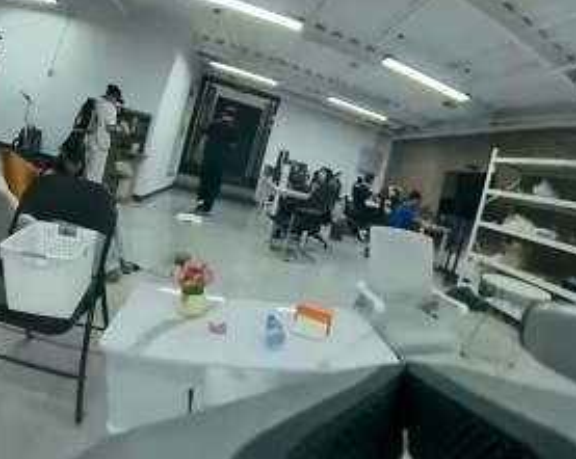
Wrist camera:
Q1. Depth reading at the table at [244, 345]? Tell me briefly.
A1. I'd estimate 3.5 ft.

Q2. In terms of distance to the camera, which is greater: the surface at [487, 77] or the surface at [479, 5]? Tell me briefly.
A2. I think the surface at [487, 77].

Q3. Can you estimate how far the surface at [323, 119] is from the surface at [479, 5]? Tell me briefly.
A3. Close to 13.0 ft.

